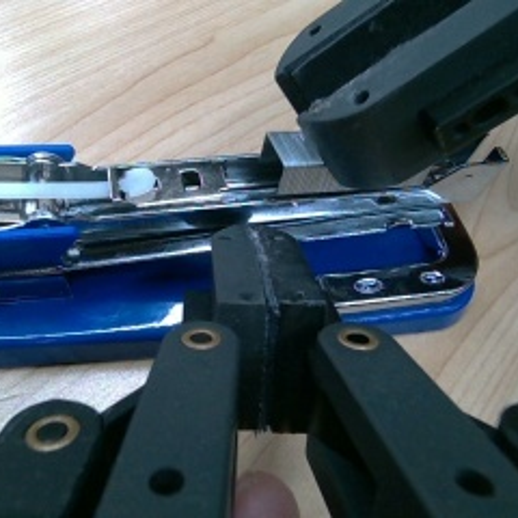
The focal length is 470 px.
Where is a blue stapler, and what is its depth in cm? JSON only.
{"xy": [67, 242], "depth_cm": 9.4}
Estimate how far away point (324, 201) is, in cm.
11.1
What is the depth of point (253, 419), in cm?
6.9
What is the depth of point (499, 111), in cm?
7.9
